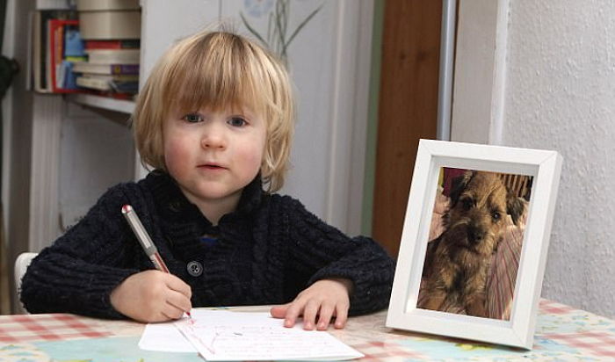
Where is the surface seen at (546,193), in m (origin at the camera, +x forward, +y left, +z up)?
(1.07, -0.26, -0.01)

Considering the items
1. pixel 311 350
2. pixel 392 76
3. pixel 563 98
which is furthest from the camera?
pixel 392 76

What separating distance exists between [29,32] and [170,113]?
5.45 ft

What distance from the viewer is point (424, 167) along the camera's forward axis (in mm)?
1114

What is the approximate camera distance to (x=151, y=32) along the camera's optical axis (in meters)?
2.13

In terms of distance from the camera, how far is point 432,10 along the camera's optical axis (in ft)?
7.38

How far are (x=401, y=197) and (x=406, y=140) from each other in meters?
0.14

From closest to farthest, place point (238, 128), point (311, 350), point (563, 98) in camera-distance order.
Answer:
point (311, 350)
point (238, 128)
point (563, 98)

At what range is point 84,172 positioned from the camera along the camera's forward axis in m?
2.95

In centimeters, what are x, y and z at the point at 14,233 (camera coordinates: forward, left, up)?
(317, 96, -17)

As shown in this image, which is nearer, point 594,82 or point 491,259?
point 491,259

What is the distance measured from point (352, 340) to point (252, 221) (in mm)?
404

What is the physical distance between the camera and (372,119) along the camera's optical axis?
8.09 ft

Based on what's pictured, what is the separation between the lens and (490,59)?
70.1 inches

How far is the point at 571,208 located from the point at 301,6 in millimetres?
995

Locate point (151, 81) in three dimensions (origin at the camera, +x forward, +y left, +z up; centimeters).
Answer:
(140, 23, 14)

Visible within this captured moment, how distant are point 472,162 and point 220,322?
337mm

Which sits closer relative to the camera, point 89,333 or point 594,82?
point 89,333

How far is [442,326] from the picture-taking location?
3.49ft

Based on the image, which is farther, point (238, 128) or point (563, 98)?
point (563, 98)

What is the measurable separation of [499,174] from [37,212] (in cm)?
205

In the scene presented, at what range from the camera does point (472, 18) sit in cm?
182

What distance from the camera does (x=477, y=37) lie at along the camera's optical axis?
1.81m
